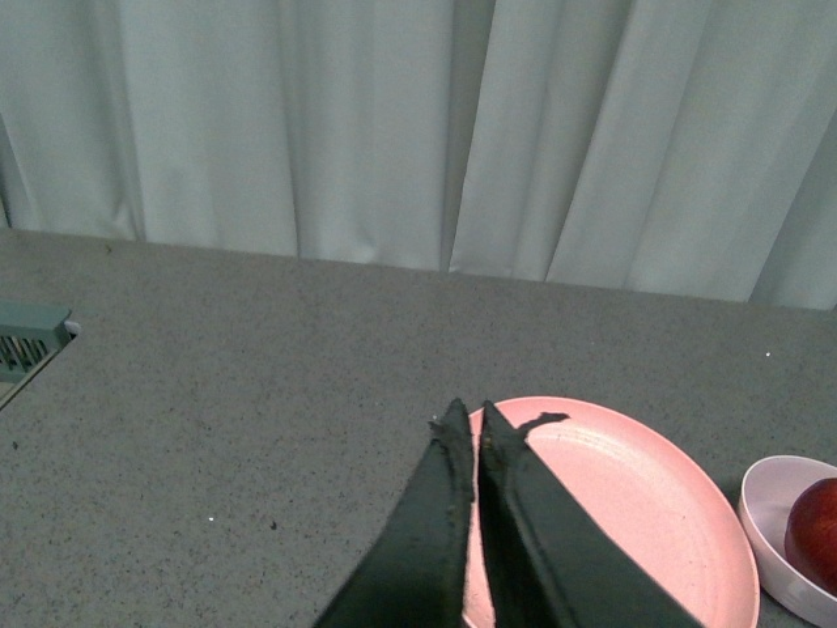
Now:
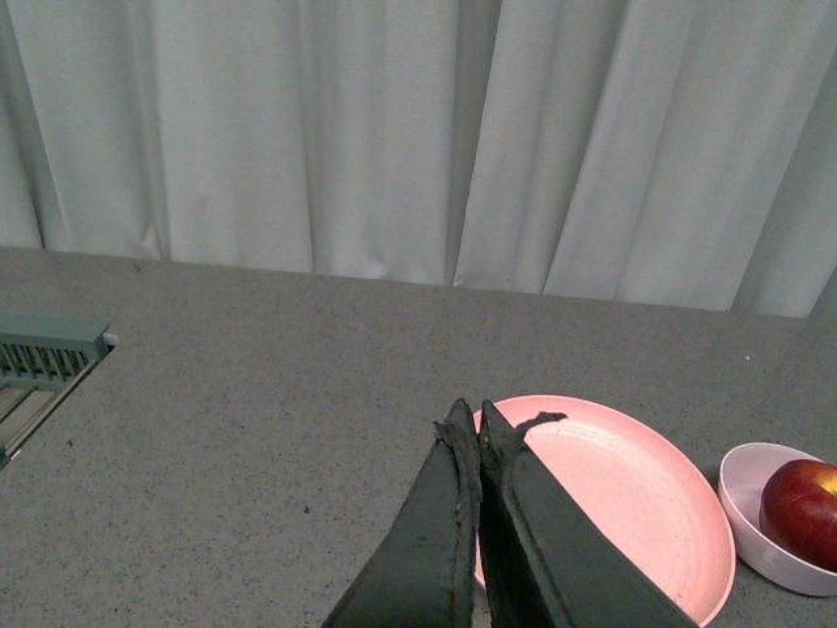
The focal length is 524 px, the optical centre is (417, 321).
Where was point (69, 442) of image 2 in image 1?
[14, 445]
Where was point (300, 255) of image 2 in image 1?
[284, 238]
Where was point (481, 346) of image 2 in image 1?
[477, 338]
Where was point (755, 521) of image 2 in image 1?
[780, 546]
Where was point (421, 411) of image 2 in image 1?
[408, 412]
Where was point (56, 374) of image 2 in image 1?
[16, 364]
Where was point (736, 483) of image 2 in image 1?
[759, 499]
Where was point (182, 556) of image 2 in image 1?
[129, 580]
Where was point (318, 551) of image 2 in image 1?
[284, 575]
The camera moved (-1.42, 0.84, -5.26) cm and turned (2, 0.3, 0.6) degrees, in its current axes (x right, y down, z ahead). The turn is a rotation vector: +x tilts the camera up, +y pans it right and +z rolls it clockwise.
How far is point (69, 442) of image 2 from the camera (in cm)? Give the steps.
Same point in image 1: (14, 445)
Lens distortion: small
Corrected for the turn = (14, 445) rotated by (-2, -0.3, -0.6) degrees = (7, 469)
Parallax in x = 7 - 69 = -62 px
Pixels from centre = 7 - 417 = -410 px
Depth = (focal length · move right - pixels from centre · move ahead) / parallax = (524 · (-1.42) - (-410) · (-5.26)) / (-62) = (-744.08 - 2156.6) / (-62) = -2900.68 / (-62) = 46.8 cm
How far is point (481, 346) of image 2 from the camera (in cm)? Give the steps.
Same point in image 1: (477, 338)
Lens distortion: small
Corrected for the turn = (477, 338) rotated by (-2, -0.3, -0.6) degrees = (475, 356)
Parallax in y = 356 - 346 = 10 px
Pixels from centre = 356 - 321 = 35 px
Depth = (focal length · move down - pixels from centre · move ahead) / parallax = (524 · 0.84 - 35 · (-5.26)) / 10 = (440.16 - (-184.1)) / 10 = 624.26 / 10 = 62.4 cm
